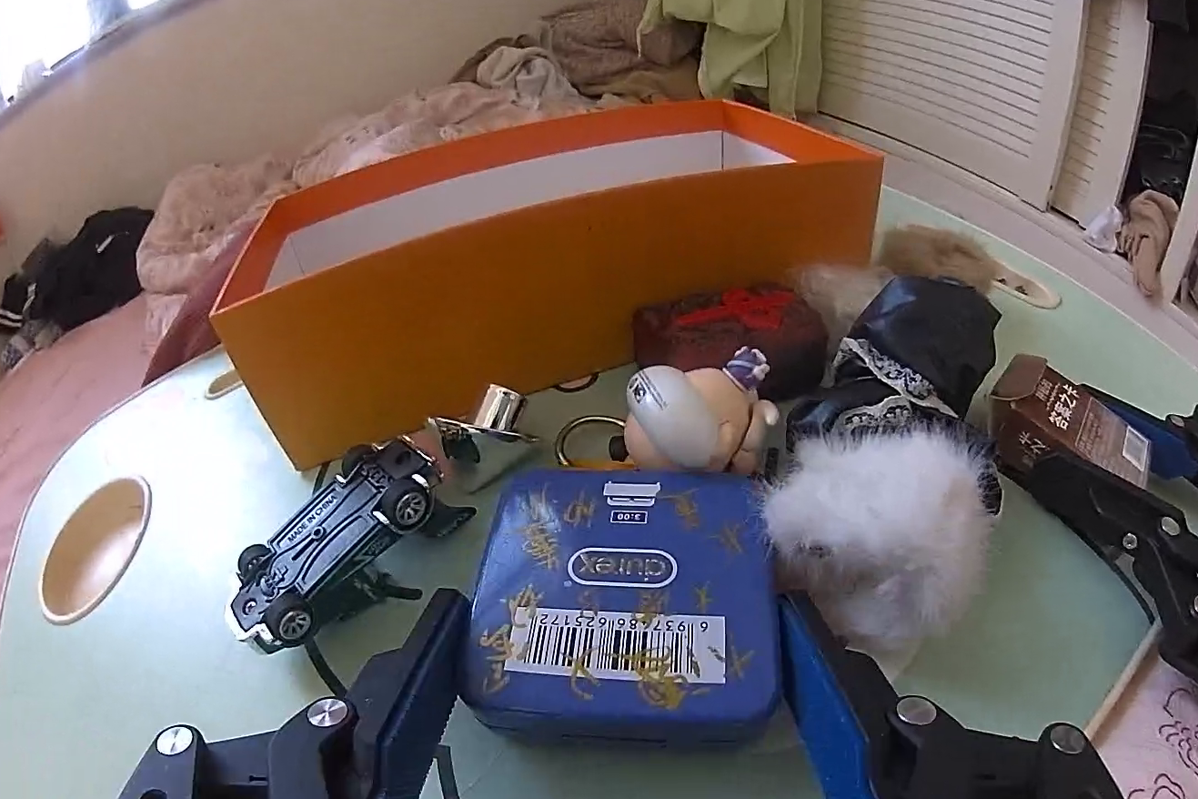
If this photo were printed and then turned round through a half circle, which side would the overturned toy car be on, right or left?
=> right
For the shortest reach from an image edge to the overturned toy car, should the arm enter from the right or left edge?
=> left
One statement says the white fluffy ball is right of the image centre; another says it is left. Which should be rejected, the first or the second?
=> the second
